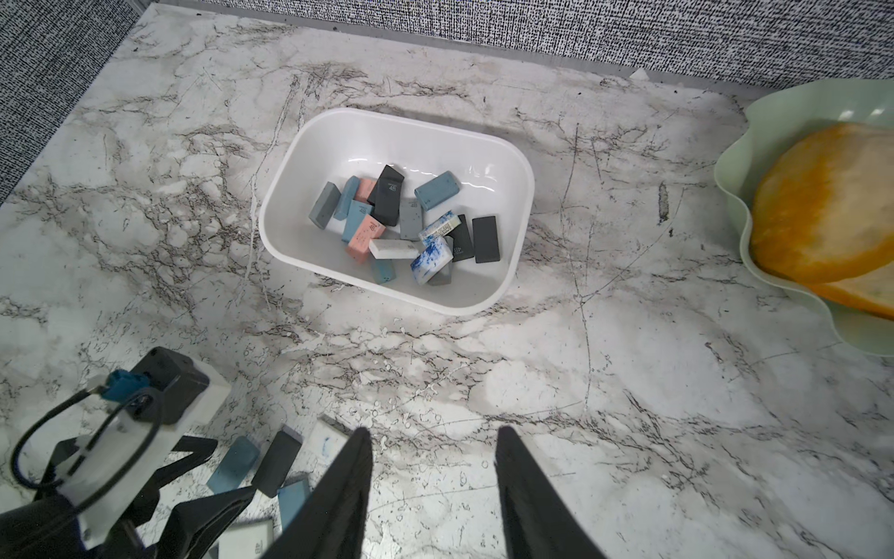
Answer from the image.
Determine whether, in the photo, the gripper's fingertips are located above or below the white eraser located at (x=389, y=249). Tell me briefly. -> The gripper's fingertips appear below the white eraser located at (x=389, y=249) in the photo.
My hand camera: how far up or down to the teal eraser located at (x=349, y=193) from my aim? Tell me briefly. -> Jog 0.4 centimeters up.
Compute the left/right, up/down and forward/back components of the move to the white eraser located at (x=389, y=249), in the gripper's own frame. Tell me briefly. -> Move 4.9 centimeters left, 3.3 centimeters down and 22.5 centimeters forward.
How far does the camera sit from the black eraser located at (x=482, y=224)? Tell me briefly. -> The black eraser located at (x=482, y=224) sits about 33.3 centimeters away.
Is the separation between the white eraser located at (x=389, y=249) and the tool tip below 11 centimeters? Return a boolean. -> false
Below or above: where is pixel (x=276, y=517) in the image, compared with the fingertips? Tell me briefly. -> Pixel (x=276, y=517) appears below the fingertips in the image.
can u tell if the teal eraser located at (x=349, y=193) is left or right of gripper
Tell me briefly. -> It's left for the teal eraser located at (x=349, y=193).
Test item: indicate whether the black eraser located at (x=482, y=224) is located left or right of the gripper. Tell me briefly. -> Right!
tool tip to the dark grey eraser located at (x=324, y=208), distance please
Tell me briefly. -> The dark grey eraser located at (x=324, y=208) is 30.6 centimeters away.
